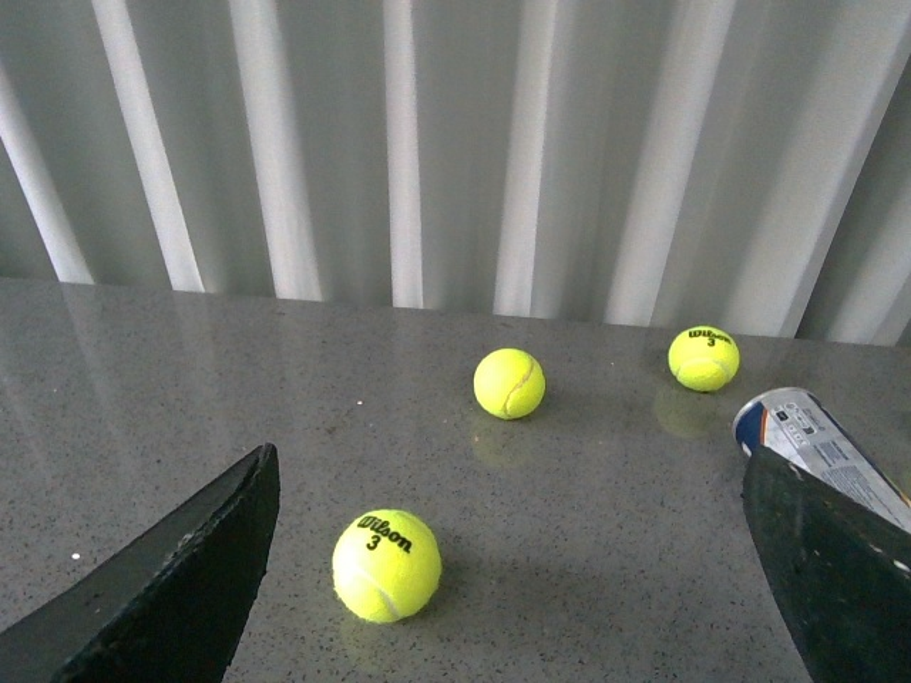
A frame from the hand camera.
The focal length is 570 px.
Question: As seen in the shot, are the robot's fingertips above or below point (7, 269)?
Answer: below

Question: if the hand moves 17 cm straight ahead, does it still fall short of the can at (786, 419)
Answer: yes

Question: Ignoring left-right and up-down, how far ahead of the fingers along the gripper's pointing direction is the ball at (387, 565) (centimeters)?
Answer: roughly 14.6 cm

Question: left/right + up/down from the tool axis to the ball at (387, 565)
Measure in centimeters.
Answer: 4.8 cm left; 20.5 cm down

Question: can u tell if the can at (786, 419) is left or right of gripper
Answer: right

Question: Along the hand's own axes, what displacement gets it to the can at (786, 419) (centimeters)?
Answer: 23.6 cm right; 18.3 cm down; 25.7 cm forward

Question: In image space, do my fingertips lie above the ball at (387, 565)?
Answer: yes

